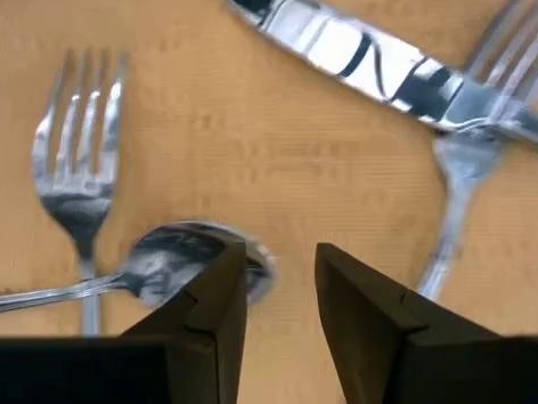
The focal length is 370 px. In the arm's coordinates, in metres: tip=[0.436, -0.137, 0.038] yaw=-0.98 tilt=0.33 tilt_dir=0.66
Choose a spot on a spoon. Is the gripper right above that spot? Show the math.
Spoon: at (170, 267)
Going straight down, the gripper lands at: (272, 245)
Error right in the picture ≈ -0.039 m
Error up in the picture ≈ -0.008 m
Picture right, in the arm's axes = (cos(yaw), sin(yaw)) = (cos(-0.98), sin(-0.98)) = (0.557, -0.830)
Picture up, in the arm's axes = (-sin(yaw), cos(yaw)) = (0.830, 0.557)
Move = error right × picture right + error up × picture up = -0.039 × (0.557, -0.830) + (-0.008) × (0.830, 0.557) = (-0.028, 0.028) m
Target = tip + move = (0.436, -0.137) + (-0.028, 0.028) = (0.408, -0.109) m
Length of the move = √((-0.028)² + 0.028²) = 0.040 m
Lined up (within 0.02 m)? 0.040 ≥ 0.02, so no
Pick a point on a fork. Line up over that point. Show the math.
Fork: at (84, 167)
Going straight down, the gripper lands at: (272, 245)
Error right in the picture ≈ -0.066 m
Error up in the picture ≈ 0.029 m
Picture right, in the arm's axes = (cos(yaw), sin(yaw)) = (cos(-0.98), sin(-0.98)) = (0.557, -0.830)
Picture up, in the arm's axes = (-sin(yaw), cos(yaw)) = (0.830, 0.557)
Move = error right × picture right + error up × picture up = -0.066 × (0.557, -0.830) + 0.029 × (0.830, 0.557) = (-0.013, 0.071) m
Target = tip + move = (0.436, -0.137) + (-0.013, 0.071) = (0.423, -0.066) m
Length of the move = √((-0.013)² + 0.071²) = 0.072 m
Already lined up (within 0.02 m)? 0.072 ≥ 0.02, so no
